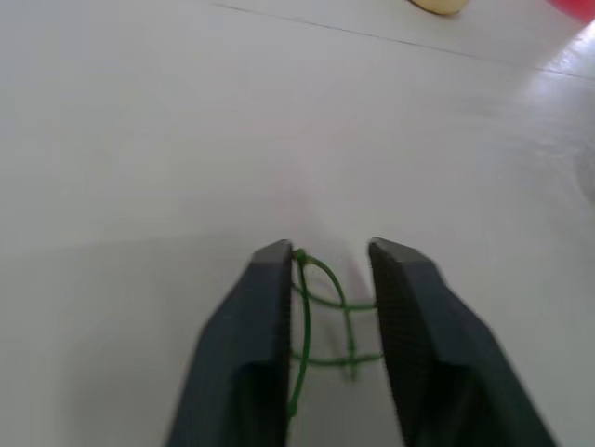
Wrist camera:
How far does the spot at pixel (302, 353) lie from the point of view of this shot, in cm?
Around 9.5 cm
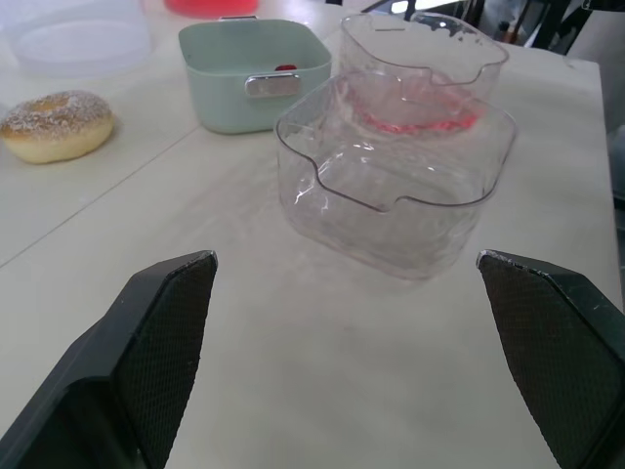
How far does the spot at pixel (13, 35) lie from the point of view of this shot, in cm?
Around 50.7 cm
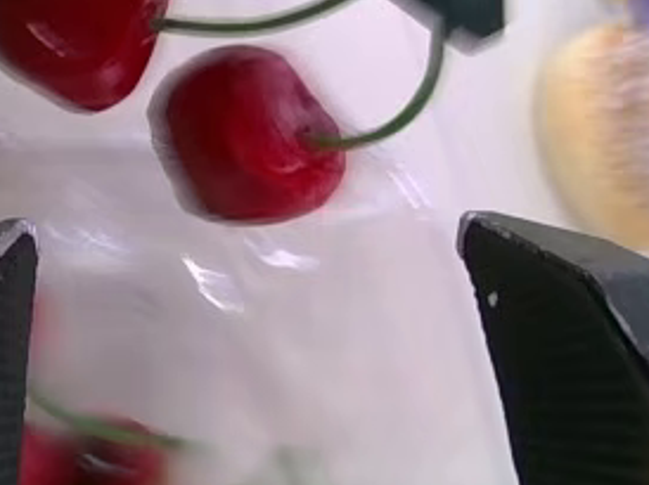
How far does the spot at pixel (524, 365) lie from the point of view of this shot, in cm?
Around 9.2 cm
